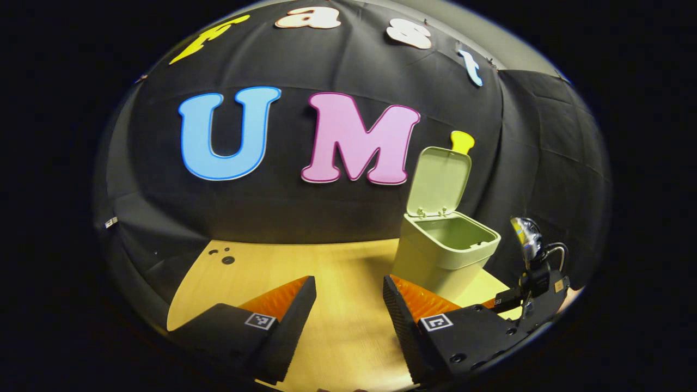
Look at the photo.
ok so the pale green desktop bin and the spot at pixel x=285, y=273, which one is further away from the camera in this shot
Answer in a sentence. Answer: Of the pale green desktop bin and the spot at pixel x=285, y=273, the one sitting further away is the spot at pixel x=285, y=273.
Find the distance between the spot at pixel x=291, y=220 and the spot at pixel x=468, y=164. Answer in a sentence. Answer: From the spot at pixel x=291, y=220 to the spot at pixel x=468, y=164 it is 0.600 meters.
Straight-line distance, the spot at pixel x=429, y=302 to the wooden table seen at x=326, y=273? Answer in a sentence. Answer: In the real scene, the spot at pixel x=429, y=302 and the wooden table seen at x=326, y=273 are separated by 0.488 meters, point to point.
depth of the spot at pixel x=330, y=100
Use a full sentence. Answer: The camera's distance to the spot at pixel x=330, y=100 comes out to 0.415 meters.
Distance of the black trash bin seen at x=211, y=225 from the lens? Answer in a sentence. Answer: This image doesn't seem to have a black trash bin in it.
